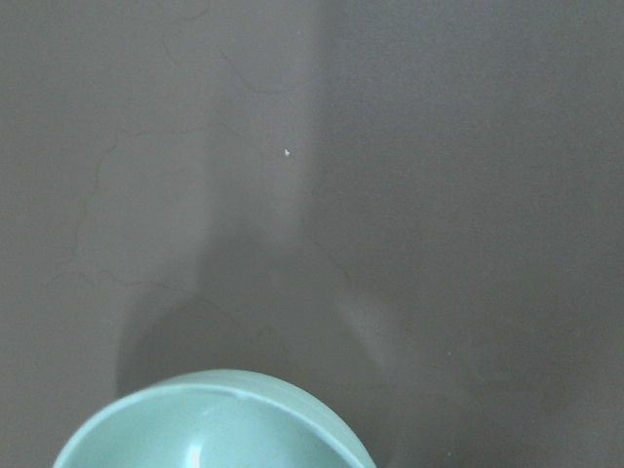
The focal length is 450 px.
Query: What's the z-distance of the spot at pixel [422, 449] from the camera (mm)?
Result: 200 mm.
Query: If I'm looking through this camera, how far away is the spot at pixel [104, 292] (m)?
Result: 0.216 m.
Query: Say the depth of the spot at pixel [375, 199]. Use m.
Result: 0.194 m.
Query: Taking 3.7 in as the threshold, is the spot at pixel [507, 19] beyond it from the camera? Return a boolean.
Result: True
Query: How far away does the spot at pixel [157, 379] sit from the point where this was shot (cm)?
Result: 21.6 cm.
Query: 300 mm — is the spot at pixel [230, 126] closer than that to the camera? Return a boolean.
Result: True
